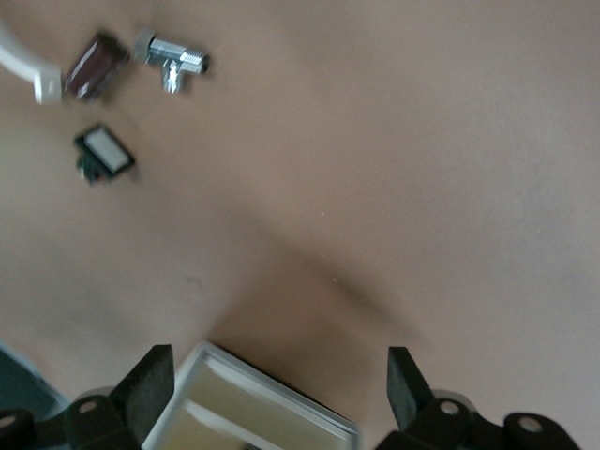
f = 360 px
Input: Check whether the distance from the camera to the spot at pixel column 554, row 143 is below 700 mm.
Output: yes
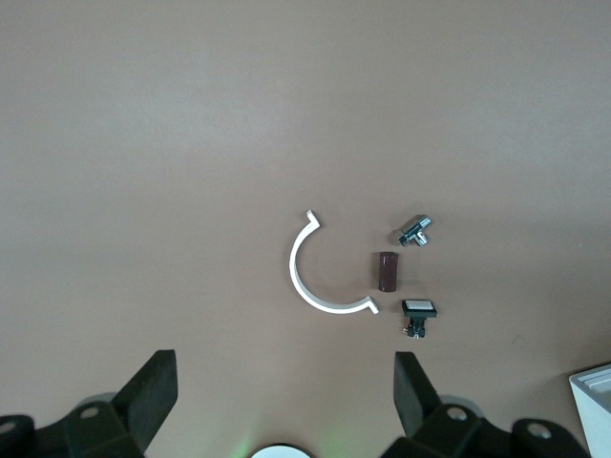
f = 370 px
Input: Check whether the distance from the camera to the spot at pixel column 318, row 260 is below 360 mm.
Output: no
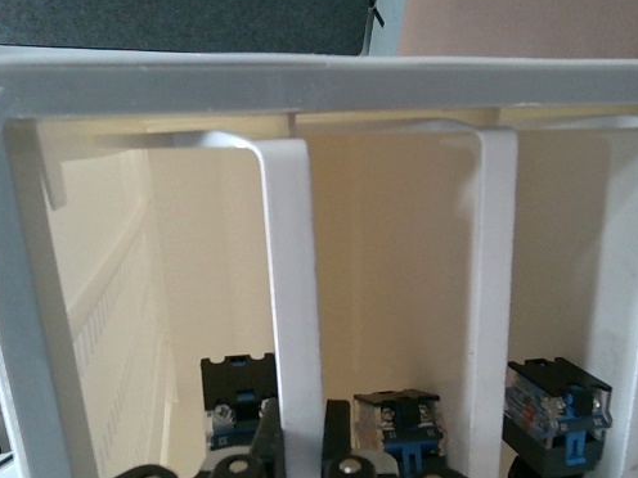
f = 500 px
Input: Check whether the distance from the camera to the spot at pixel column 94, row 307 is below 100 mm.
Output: no
